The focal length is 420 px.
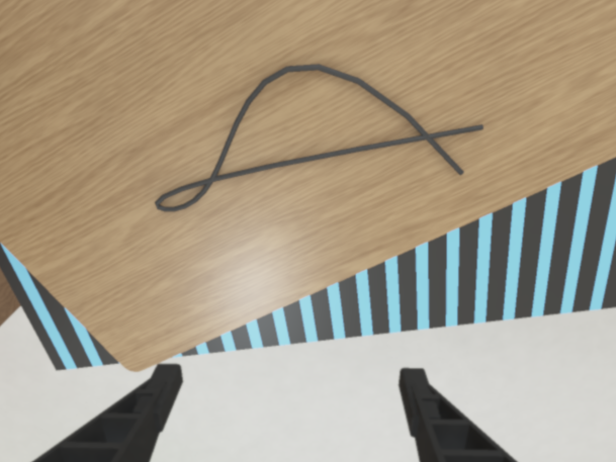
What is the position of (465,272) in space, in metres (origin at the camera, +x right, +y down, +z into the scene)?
(0.171, 0.045, 0.453)

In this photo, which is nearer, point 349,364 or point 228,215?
point 228,215

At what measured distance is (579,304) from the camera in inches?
18.63

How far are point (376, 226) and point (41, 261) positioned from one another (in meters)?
0.352

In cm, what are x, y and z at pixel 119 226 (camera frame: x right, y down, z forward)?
(-19.0, -0.4, 42.7)

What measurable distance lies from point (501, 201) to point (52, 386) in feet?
5.765

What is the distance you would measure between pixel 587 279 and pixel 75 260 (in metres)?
0.552

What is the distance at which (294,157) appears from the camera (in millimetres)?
395

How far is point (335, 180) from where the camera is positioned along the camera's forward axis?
1.329 feet

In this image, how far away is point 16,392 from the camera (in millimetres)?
1603

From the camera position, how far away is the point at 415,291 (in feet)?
1.523

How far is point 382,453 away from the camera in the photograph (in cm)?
177.4

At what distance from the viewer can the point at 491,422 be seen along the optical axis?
1692mm

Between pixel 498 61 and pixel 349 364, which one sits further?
pixel 349 364

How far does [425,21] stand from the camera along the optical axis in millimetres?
343

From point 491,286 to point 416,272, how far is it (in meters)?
0.087

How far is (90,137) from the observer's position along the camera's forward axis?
386 mm

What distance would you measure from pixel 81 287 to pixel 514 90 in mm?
476

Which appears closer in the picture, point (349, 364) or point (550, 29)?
point (550, 29)

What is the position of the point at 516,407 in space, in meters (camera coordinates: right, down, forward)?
(0.826, 0.701, 1.656)

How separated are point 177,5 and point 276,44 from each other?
0.084 m
